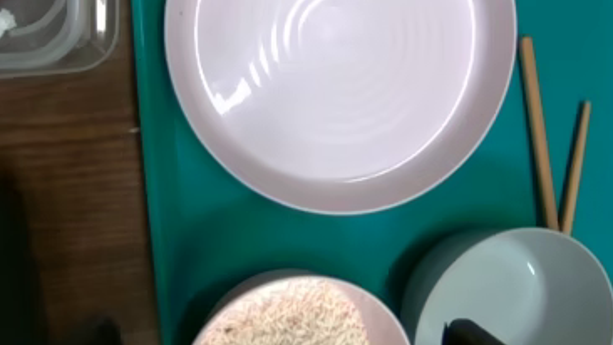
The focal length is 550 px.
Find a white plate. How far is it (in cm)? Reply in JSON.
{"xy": [342, 7], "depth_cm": 29.1}
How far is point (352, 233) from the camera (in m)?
0.313
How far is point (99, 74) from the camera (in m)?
0.278
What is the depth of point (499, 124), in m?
0.323
